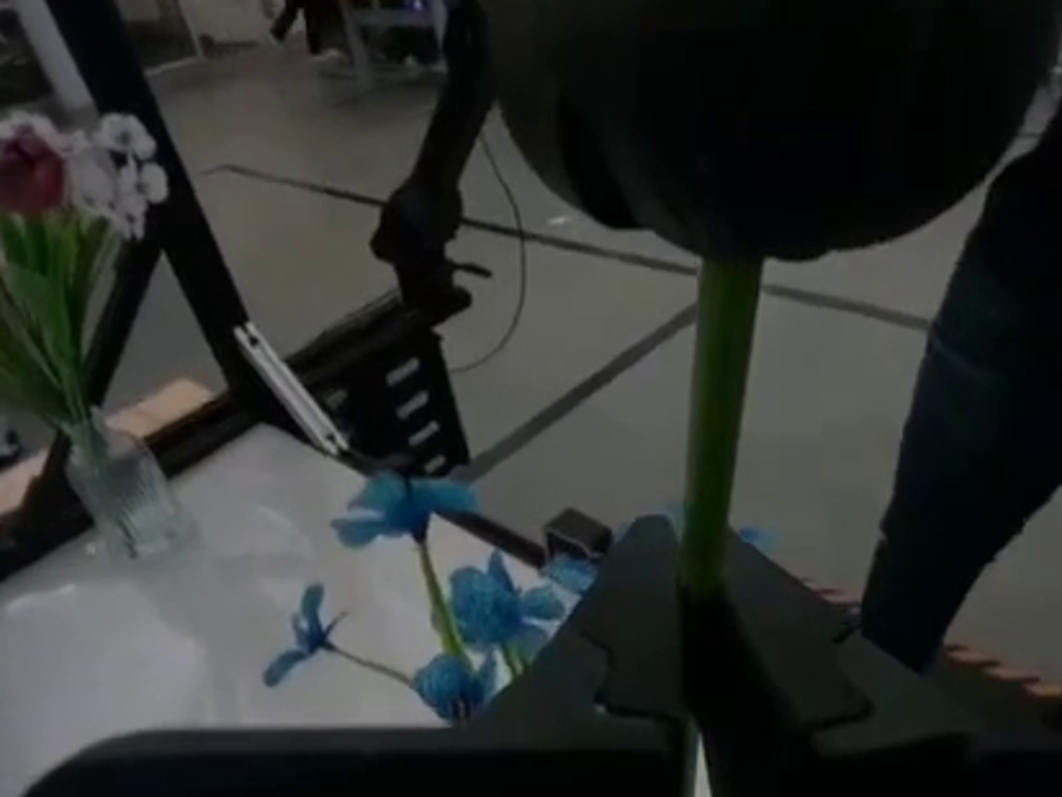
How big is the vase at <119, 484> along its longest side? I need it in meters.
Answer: 0.126 m
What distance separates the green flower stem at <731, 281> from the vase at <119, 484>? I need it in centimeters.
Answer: 72.7 cm
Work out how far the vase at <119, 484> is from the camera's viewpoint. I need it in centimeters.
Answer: 66.7 cm
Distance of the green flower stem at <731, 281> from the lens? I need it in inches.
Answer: 2.9 in
